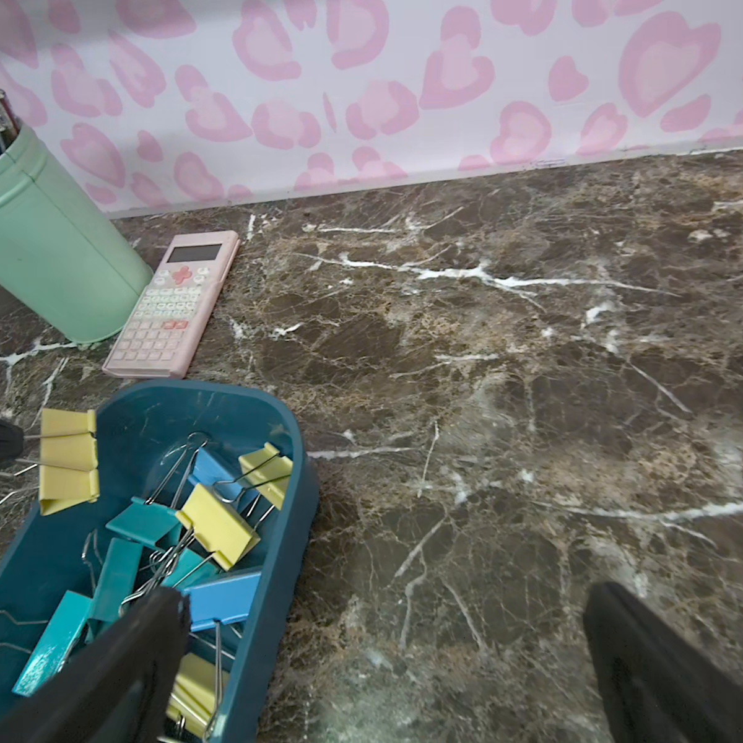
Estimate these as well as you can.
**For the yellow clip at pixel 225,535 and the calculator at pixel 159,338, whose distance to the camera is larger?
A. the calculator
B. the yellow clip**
A.

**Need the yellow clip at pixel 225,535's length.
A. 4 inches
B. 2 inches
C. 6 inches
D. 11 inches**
B.

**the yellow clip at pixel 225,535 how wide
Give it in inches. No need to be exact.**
1 inch

